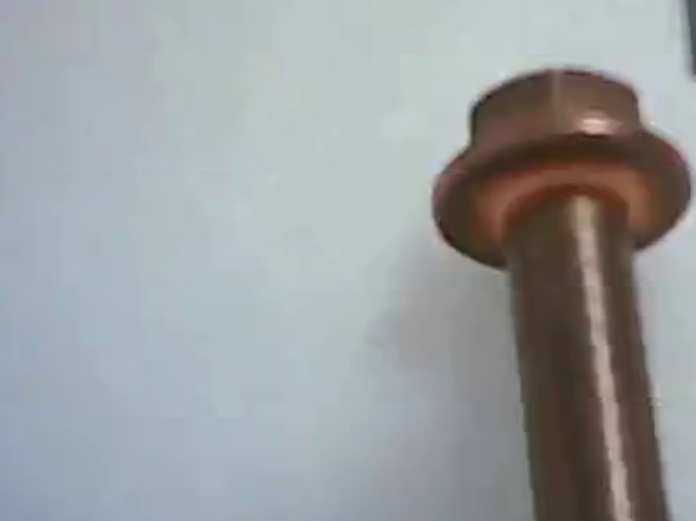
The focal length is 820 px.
<question>does the copper bolt at (582, 340) sit closer to the lens than point (251, 196) does
True or false?</question>
<answer>true</answer>
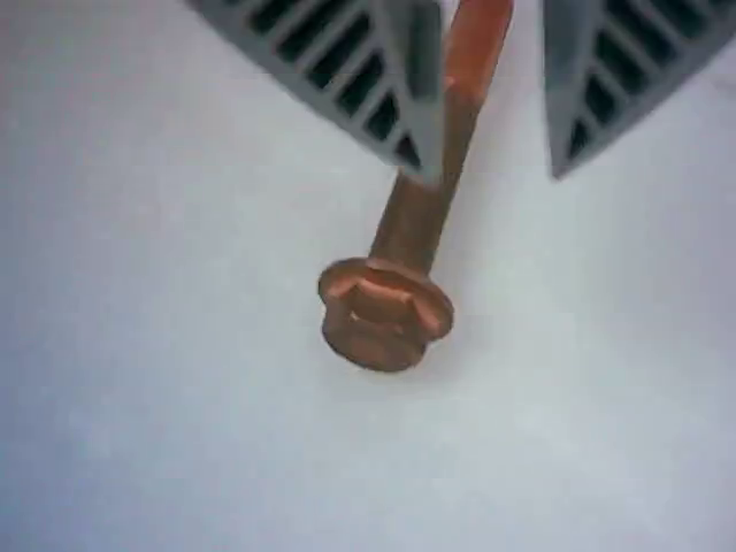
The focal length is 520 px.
<question>does point (346, 483) sit closer to the lens than point (98, 74) does
True or false?</question>
<answer>false</answer>
